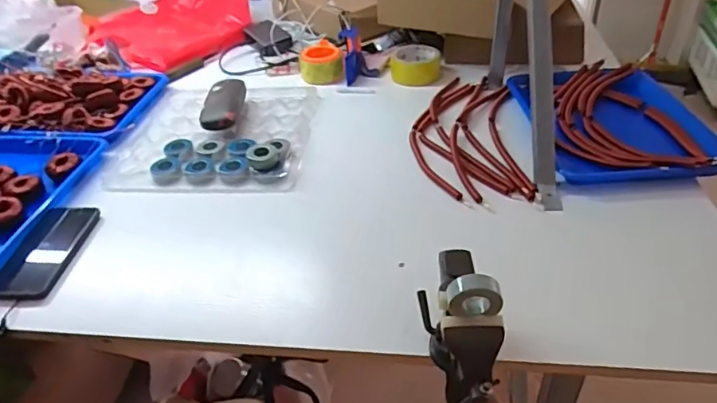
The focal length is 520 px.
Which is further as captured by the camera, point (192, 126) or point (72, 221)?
point (192, 126)

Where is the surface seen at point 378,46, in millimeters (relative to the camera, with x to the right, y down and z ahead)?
(44, -334, 1133)

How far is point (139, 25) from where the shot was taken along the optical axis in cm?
127.3

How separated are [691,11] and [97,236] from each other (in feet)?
8.291

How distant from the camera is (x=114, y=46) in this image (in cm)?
111.2

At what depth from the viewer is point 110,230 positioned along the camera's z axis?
71.5 cm

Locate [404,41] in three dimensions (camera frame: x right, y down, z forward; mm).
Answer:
(98, -342, 1125)

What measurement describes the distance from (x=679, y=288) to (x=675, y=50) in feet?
7.321

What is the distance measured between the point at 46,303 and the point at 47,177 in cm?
25.2

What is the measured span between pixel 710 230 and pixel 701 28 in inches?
80.29

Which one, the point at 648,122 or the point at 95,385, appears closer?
the point at 648,122

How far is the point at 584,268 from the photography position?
64.5cm

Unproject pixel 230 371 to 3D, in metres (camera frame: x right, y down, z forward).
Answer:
(-0.245, 0.326, 1.007)

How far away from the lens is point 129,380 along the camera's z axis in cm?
133.0

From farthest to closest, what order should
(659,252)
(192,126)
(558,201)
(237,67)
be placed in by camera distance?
(237,67) > (192,126) > (558,201) > (659,252)

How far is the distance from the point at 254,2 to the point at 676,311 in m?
1.311

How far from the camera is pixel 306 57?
105.9 centimetres

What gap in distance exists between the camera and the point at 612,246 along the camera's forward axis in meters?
0.654

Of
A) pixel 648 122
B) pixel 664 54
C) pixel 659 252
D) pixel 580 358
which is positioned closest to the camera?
pixel 580 358

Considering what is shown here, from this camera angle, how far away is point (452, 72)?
105.1 centimetres

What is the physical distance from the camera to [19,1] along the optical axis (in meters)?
1.295

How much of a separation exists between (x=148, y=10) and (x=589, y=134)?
109.0cm

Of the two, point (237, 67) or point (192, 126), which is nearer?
point (192, 126)
